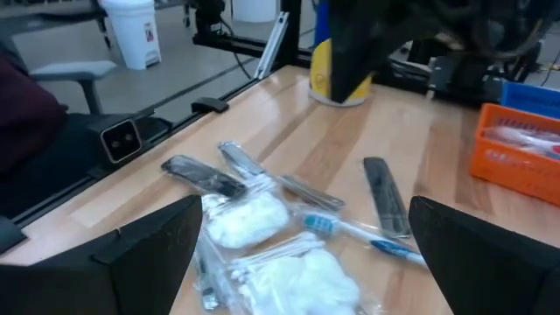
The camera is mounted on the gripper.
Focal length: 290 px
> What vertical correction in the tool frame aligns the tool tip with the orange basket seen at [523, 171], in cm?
6.7 down
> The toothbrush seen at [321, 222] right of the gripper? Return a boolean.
True
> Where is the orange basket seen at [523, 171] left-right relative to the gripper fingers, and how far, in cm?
25.9 right
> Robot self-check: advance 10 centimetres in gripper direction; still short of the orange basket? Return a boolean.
True
